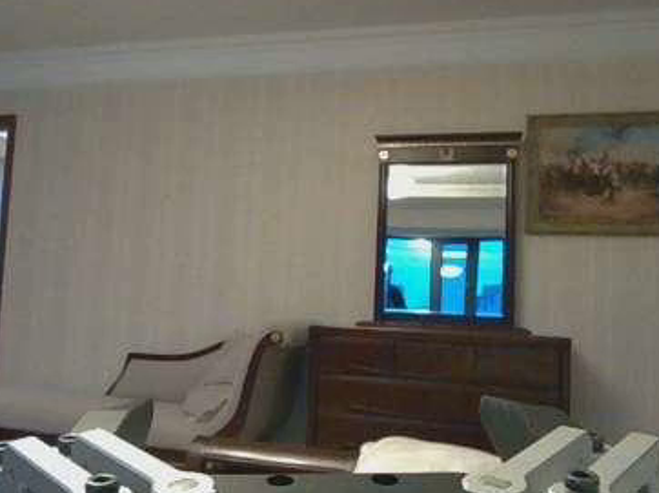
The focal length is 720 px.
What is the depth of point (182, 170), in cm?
411.1
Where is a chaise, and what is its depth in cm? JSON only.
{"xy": [226, 392], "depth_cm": 329.9}
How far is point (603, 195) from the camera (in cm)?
345.8
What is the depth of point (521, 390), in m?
3.023
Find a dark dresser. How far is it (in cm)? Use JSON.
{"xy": [415, 382], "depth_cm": 316.7}
